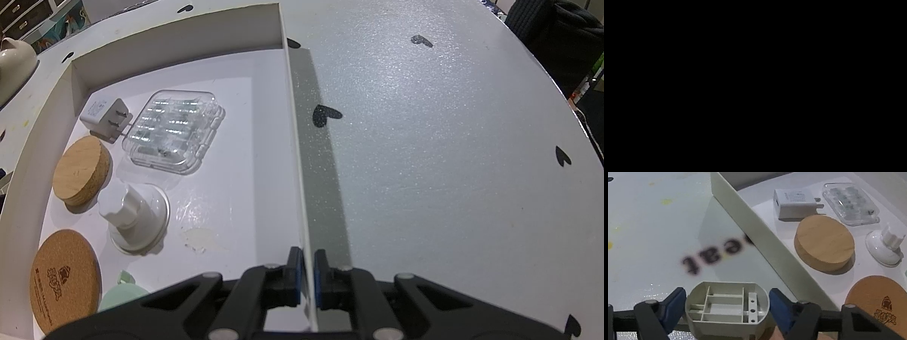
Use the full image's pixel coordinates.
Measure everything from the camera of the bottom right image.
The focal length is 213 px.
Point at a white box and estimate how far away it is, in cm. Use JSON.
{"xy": [742, 212], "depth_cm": 21.1}
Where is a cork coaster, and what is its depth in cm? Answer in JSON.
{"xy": [880, 310], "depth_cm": 15.6}
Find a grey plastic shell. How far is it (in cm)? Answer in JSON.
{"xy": [728, 307], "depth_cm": 14.3}
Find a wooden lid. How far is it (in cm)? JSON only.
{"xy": [824, 246], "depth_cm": 19.7}
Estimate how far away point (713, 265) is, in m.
0.207
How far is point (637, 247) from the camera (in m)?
0.222
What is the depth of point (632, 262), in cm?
21.0
